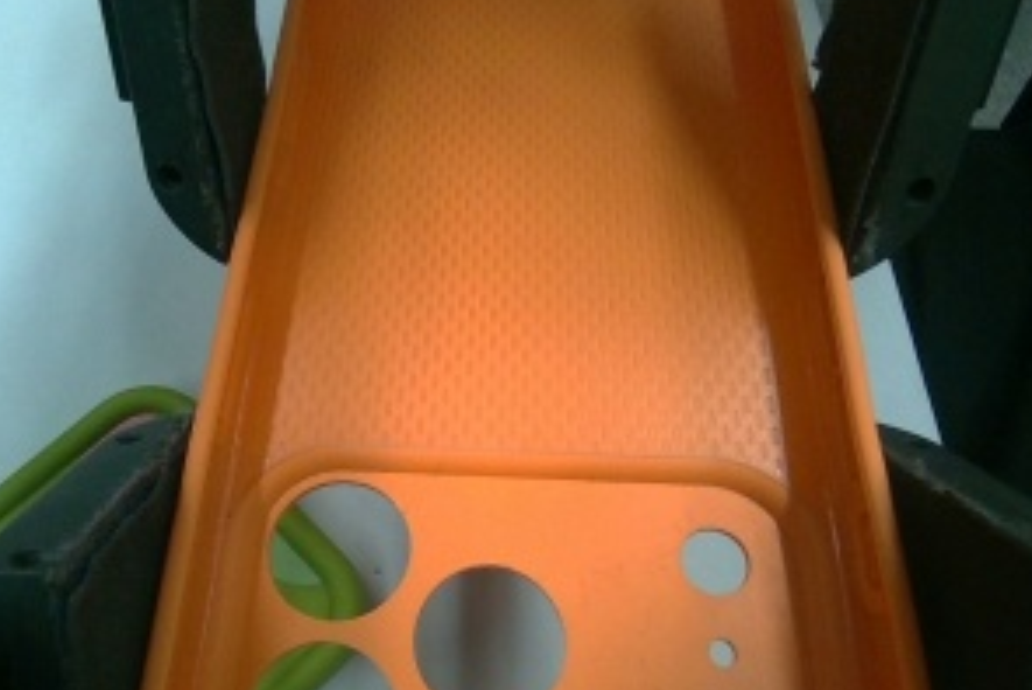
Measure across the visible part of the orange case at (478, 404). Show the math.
True size ~ 6.9 cm
Edges: (206, 403), (870, 406)
Apparent size = sqrt((870 - 206)**2 + (406 - 403)**2) = 664 px
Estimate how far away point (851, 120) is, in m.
0.091
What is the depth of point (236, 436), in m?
0.084
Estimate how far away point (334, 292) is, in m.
0.093
